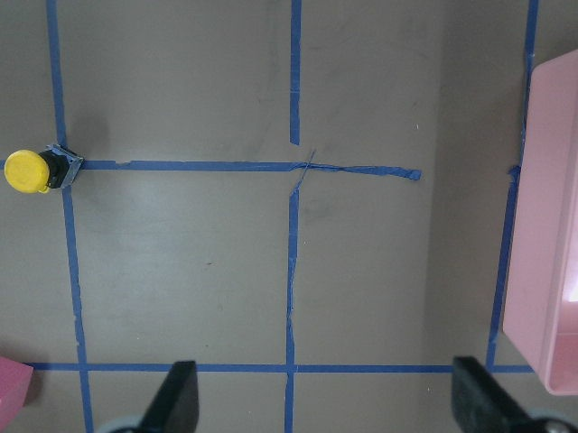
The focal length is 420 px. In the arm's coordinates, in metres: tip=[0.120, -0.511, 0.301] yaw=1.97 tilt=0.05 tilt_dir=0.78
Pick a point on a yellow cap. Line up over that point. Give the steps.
Yellow cap: at (27, 171)
Going straight down, the gripper lands at: (299, 230)
Error right in the image ≈ -0.240 m
Error up in the image ≈ 0.074 m
Image right, in the arm's axes = (cos(yaw), sin(yaw)) = (cos(1.97), sin(1.97)) = (-0.389, 0.921)
Image up, in the arm's axes = (-sin(yaw), cos(yaw)) = (-0.921, -0.389)
Move = error right * image right + error up * image up = -0.240 * (-0.389, 0.921) + 0.074 * (-0.921, -0.389) = (0.025, -0.250) m
Goal = tip + move = (0.120, -0.511) + (0.025, -0.250) = (0.145, -0.761) m
Length of the move = sqrt(0.025^2 + (-0.250)^2) = 0.251 m
Lined up to begin with (within 0.02 m)? 0.251 >= 0.02, so no
